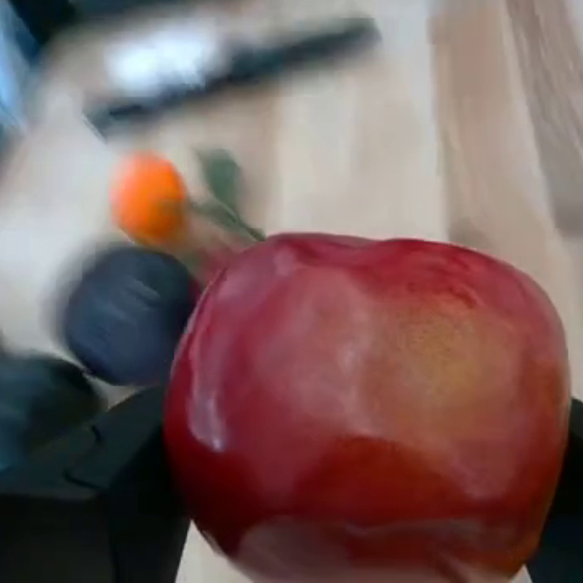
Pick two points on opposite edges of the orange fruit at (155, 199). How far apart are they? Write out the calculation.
Real size ~ 3.8 cm
Endpoints: (110, 199), (186, 199)
Size in the image = 186 - 110 = 76 px
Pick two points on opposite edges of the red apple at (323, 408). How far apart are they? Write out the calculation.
Real size ~ 5.4 cm
Endpoints: (166, 408), (569, 408)
Size in the image = 569 - 166 = 403 px
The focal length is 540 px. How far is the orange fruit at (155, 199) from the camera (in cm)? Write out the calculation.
Distance = focal length * real size / size in the image = 540 * 3.8 / 76 = 27.0 cm
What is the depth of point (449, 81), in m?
0.289
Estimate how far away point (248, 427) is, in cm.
6.6
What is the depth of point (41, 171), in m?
0.373
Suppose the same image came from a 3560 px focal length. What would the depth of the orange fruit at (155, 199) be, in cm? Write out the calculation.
Distance = focal length * real size / size in the image = 3560 * 3.8 / 76 = 178.0 cm
